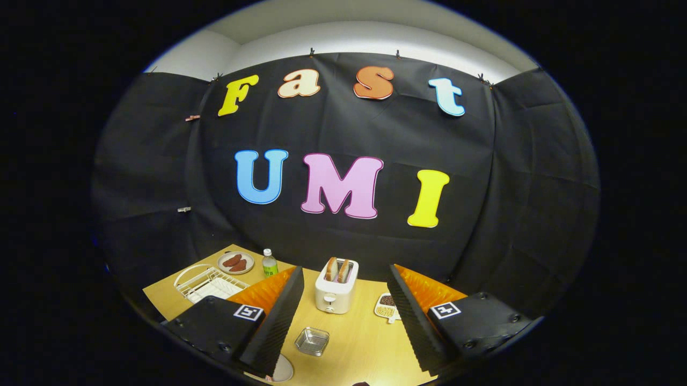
The distance from the camera to the toaster near x=336, y=292 is 0.455 m.
The distance from the camera to the spot at x=268, y=165 is 0.764 m.
The z-distance from the camera to the spot at x=339, y=169 is 0.740 m.
The camera's distance to the spot at x=424, y=203 comes out to 0.734 m.
The camera's distance to the spot at x=228, y=246 is greater than its distance to the spot at x=419, y=231 by 0.165 m.
The z-distance from the camera to the spot at x=298, y=317 is 0.449 m.
The spot at x=483, y=184 sits 0.684 m from the camera.
